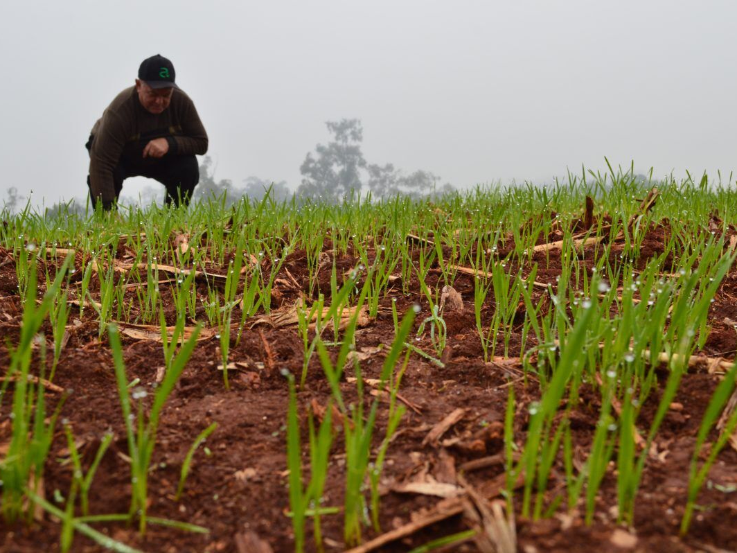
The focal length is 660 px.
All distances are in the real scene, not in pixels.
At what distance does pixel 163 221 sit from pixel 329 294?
1505 mm

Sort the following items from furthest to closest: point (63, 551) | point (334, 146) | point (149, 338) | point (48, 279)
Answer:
point (334, 146), point (48, 279), point (149, 338), point (63, 551)

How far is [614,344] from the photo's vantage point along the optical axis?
156 cm

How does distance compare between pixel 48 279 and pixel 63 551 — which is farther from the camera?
pixel 48 279

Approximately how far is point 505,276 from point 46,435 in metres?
1.76

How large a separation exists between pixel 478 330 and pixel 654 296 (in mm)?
550

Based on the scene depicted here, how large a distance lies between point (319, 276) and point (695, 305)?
5.24ft

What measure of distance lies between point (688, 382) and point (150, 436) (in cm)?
120

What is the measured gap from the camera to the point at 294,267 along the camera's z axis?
3.08 m

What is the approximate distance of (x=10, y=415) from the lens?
138cm

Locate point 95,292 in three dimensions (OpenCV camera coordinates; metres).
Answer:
(-1.10, 0.06, 2.63)

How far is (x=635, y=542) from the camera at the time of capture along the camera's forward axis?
1.00 metres

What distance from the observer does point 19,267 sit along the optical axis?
2.65m

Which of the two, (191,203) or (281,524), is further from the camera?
(191,203)

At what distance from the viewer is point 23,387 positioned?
1124mm

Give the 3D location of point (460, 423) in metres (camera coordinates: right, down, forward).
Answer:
(0.20, 0.32, 1.43)

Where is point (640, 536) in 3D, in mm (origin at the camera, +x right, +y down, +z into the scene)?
(418, 400, 1021)

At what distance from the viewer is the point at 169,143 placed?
7319 mm

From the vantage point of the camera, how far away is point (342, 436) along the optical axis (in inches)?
54.3

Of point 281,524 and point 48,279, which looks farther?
point 48,279

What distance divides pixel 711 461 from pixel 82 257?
115 inches

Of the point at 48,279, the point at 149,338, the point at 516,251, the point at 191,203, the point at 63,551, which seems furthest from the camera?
the point at 191,203

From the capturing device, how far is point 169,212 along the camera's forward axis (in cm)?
320
